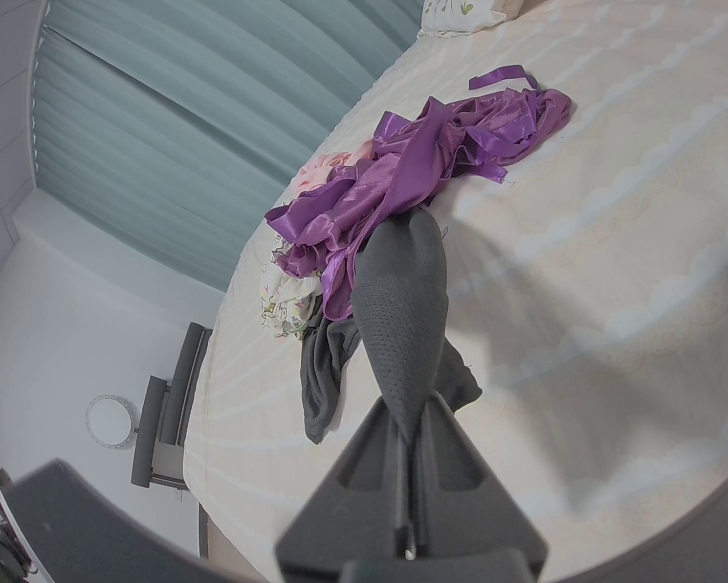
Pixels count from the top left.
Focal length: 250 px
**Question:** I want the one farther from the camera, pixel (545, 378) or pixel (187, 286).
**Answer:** pixel (187, 286)

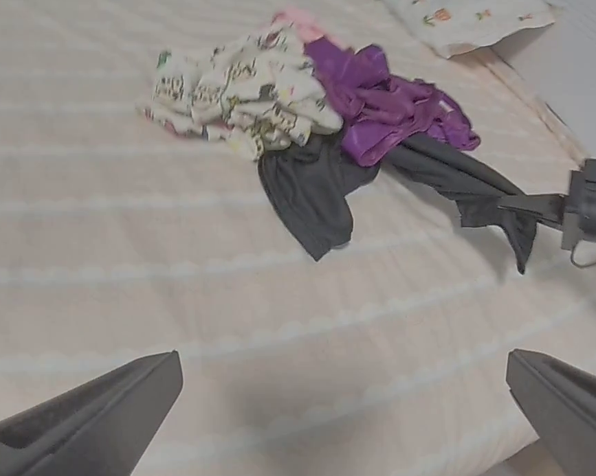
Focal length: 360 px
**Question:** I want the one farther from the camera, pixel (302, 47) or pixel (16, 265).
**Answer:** pixel (302, 47)

